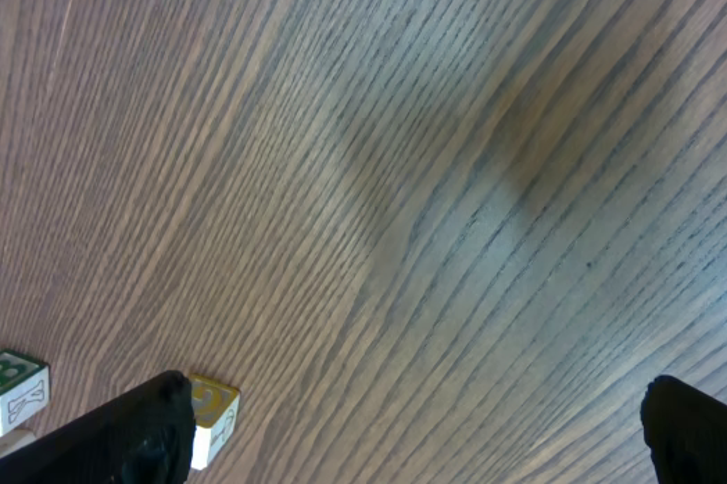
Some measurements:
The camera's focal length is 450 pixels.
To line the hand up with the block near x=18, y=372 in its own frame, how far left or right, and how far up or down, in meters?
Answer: The in-plane displacement from the gripper axis to the block near x=18, y=372 amounts to 0.238 m left and 0.109 m down.
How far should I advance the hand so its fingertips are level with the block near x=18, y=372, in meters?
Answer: Close to 0.127 m.
